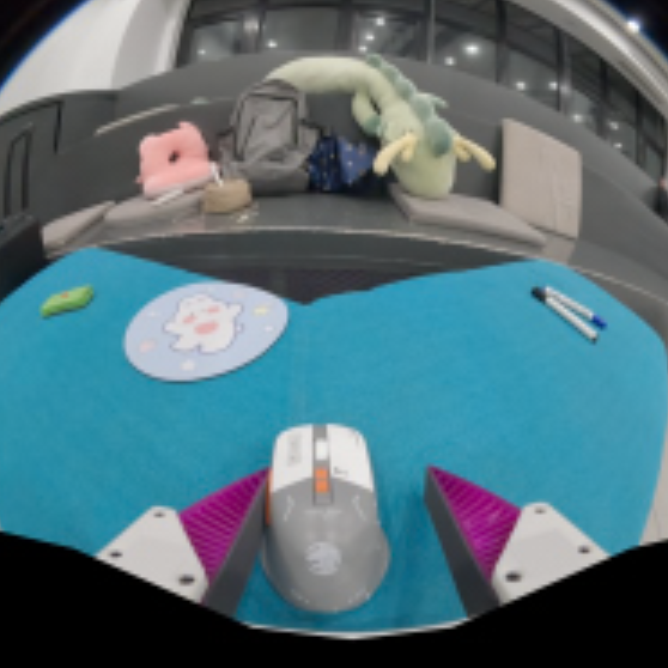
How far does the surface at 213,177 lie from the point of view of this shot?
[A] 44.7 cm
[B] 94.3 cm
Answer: B
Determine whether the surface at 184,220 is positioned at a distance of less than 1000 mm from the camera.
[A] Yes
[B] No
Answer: A
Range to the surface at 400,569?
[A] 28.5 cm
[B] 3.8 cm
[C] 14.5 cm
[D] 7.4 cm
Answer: C
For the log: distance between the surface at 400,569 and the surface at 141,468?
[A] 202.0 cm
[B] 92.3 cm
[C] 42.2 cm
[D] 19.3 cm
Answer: D
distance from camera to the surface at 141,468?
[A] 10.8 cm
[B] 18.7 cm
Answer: B
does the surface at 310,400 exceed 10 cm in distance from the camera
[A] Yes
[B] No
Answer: A
